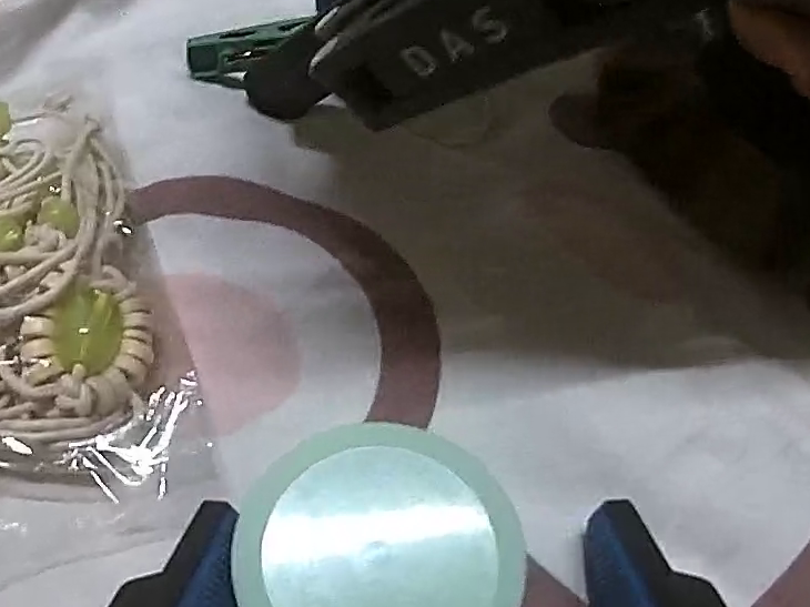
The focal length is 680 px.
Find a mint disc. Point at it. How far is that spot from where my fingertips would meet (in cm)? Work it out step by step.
Where the fingertips would meet: at (407, 518), depth ≈ 13.1 cm
Mint disc: at (376, 564), depth ≈ 10.6 cm
Forward = object depth − fingertip depth = 10.6 − 13.1 = -2.5 cm
Right of the fingertips ≈ -0.5 cm
Down from the fingertips ≈ 0.1 cm
Total distance = √(forward² + right² + down²) = √((-2.5)² + (-0.5)² + 0.1²) = 2.6 cm
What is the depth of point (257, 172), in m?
0.161
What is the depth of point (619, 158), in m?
0.176
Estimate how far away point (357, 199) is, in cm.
16.0
